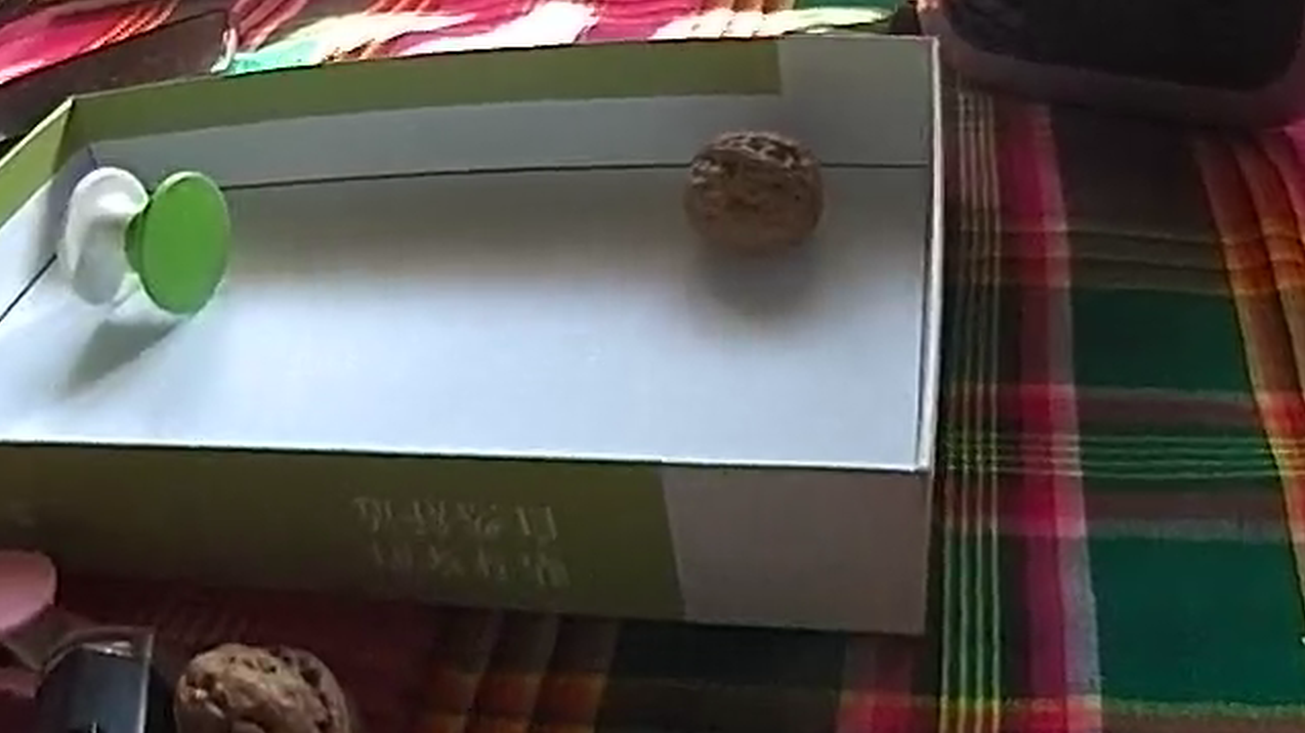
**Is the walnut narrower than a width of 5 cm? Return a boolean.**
True

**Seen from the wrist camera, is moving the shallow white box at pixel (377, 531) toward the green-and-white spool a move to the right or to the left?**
Left.

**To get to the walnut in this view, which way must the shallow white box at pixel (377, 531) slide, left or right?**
Right.

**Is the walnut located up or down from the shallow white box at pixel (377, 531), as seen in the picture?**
Up.

